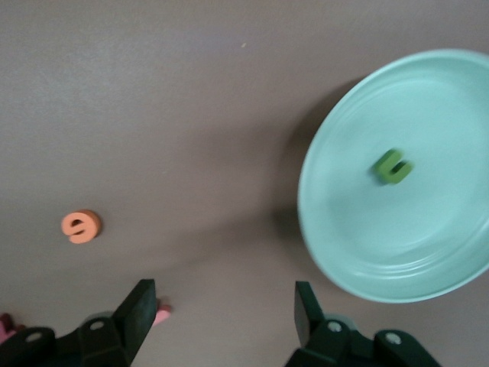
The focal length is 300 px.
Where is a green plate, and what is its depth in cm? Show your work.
Location: (359, 237)
Endpoints: (393, 62), (393, 303)
Span in the image = 303 − 62 = 241 px
Real span ≈ 19.2 cm
Depth = focal length × real span / span in the image = 300 × 19.2 / 241 = 23.9 cm
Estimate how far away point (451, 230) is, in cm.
26.1
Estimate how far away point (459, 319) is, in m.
0.29
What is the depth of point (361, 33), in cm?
21.7
